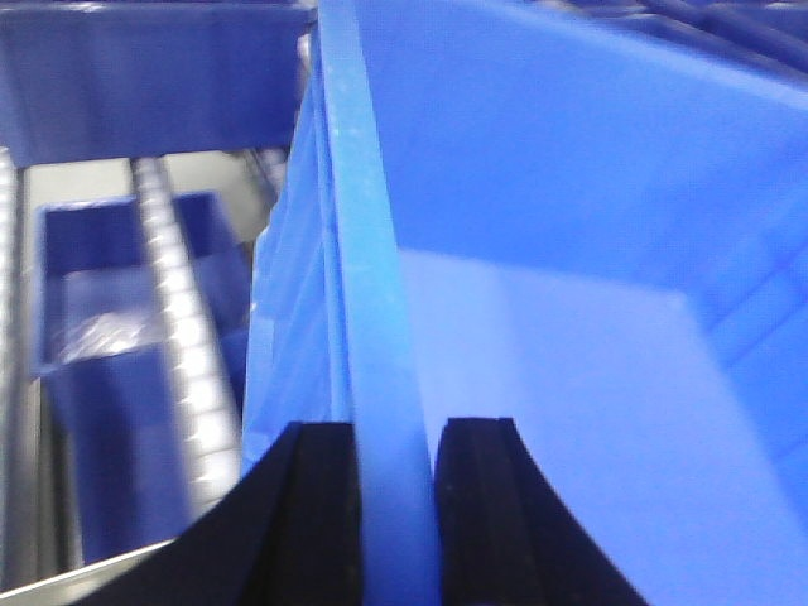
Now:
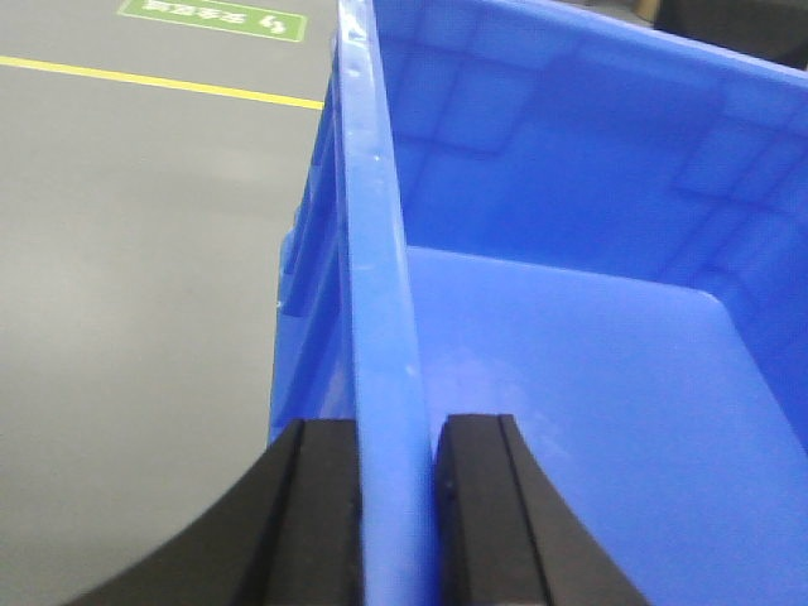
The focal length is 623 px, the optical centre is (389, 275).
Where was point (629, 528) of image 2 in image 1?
[586, 492]
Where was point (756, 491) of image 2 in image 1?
[707, 462]
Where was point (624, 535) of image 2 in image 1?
[581, 499]
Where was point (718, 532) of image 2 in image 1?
[670, 498]
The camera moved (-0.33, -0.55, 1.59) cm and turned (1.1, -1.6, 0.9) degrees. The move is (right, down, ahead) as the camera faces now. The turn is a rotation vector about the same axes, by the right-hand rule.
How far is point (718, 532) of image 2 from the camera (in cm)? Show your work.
Match in image 1: (670, 498)
Lens distortion: small
Corrected for the turn = (670, 498) rotated by (-1.1, 1.6, -0.9) degrees = (697, 510)
Disparity in y = 510 - 532 = -22 px
Pixels from centre = 510 - 275 = 235 px
Depth = (focal length * move down - pixels from centre * move ahead) / disparity = (623 * (-0.55) - 235 * 1.59) / (-22) = (-342.65 - 373.65) / (-22) = -716.3 / (-22) = 32.6 cm
